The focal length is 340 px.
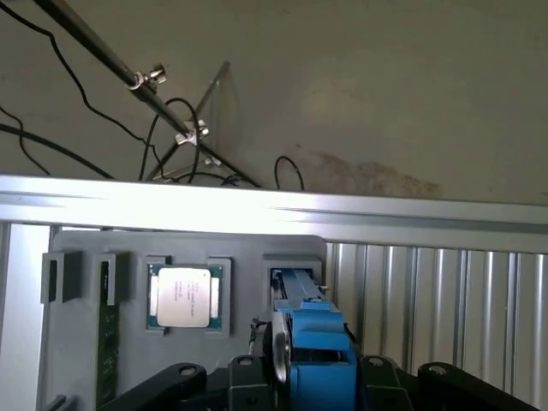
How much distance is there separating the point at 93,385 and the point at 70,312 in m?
0.056

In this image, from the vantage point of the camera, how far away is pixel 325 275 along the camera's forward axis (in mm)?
259

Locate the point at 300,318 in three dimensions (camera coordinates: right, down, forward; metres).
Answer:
(0.008, 0.033, 0.102)

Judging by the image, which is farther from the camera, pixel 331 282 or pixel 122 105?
pixel 122 105

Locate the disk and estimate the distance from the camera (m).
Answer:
[281, 347], 0.107 m

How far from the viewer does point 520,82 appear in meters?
1.139

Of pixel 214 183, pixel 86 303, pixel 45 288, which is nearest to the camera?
pixel 45 288

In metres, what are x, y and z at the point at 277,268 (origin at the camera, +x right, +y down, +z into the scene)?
(0.003, 0.039, 0.225)

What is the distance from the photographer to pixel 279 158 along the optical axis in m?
1.105

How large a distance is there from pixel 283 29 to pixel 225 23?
0.198m

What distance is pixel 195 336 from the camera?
25.0cm

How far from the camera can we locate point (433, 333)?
0.853ft

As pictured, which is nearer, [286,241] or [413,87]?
[286,241]

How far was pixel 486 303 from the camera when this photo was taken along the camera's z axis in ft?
0.858

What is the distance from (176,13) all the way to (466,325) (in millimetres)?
1246

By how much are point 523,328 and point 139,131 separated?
3.647 feet

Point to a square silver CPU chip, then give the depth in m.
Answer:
[185,294], 0.237 m

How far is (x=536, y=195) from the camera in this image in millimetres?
1111

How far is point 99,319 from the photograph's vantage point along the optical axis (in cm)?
22.8
